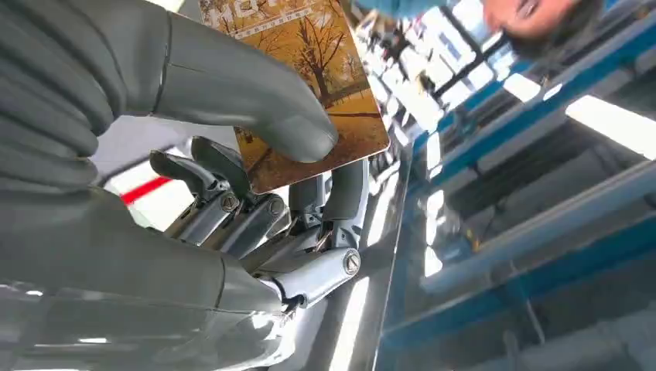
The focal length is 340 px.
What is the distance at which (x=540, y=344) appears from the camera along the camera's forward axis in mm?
1873

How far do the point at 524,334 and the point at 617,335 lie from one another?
1.454 feet

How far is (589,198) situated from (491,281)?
2.653 ft

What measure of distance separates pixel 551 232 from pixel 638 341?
0.744 m

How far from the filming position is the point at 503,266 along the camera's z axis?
7.689 ft

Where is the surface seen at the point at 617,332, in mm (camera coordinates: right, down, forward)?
(1450, 728, 1665)

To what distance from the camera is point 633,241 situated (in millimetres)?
1881

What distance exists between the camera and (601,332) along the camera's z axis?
1706 mm

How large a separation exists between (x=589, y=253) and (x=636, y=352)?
0.592 meters

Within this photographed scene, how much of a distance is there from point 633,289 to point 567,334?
406mm

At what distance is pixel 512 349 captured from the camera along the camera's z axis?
1.949 m

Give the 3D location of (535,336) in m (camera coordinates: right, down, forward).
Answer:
(1.198, 0.862, 1.918)

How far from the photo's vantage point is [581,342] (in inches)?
68.40

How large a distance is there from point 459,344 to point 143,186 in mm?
2114

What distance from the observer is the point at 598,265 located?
1.959 m

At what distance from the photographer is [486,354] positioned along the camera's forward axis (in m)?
2.031

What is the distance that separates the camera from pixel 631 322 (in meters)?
1.652

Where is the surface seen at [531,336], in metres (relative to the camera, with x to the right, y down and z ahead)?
(1.182, 0.870, 1.935)
